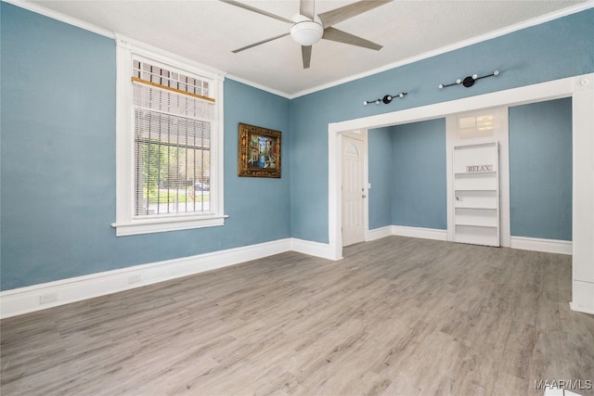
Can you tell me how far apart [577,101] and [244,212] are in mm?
4394

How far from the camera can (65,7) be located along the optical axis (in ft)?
8.84

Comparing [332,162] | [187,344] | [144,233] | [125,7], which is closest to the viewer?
[187,344]

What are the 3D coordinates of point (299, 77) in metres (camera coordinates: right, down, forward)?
(0.04, -2.04, 4.39)

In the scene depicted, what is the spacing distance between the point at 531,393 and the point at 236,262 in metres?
3.71

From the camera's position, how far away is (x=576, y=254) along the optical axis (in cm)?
263

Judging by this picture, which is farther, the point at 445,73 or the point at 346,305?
the point at 445,73

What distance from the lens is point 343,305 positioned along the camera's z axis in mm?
2805

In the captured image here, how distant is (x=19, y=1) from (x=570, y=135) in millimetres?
8179

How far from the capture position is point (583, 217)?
102 inches

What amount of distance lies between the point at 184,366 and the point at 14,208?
7.81 feet

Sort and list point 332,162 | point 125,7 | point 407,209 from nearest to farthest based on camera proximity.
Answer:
point 125,7, point 332,162, point 407,209

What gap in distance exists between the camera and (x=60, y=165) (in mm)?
2809

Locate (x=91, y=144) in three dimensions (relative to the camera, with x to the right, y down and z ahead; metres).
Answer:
(-2.38, -0.62, 3.00)

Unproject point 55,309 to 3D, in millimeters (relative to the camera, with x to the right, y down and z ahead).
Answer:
(-2514, 1158, 2699)

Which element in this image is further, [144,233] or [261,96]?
[261,96]

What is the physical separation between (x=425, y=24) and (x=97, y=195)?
14.0ft

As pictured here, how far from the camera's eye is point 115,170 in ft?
10.4

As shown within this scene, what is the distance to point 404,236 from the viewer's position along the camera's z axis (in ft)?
22.6

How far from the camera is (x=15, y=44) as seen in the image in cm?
257

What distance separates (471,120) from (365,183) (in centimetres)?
272

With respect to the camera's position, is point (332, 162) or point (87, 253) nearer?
point (87, 253)

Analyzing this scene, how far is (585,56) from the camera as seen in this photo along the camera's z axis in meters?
2.60
